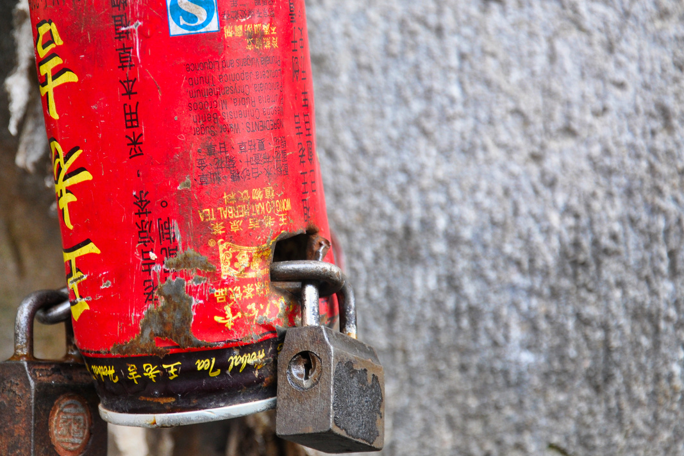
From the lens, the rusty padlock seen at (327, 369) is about 10.5 in away.
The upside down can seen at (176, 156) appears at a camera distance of 10.6 in.
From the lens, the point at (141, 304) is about 10.8 in away.
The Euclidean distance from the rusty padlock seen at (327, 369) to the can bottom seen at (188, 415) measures 1.5 in.
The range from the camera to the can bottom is 10.8 in.
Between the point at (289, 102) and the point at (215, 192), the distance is 1.2 in.
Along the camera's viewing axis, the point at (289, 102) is 11.0 in out.
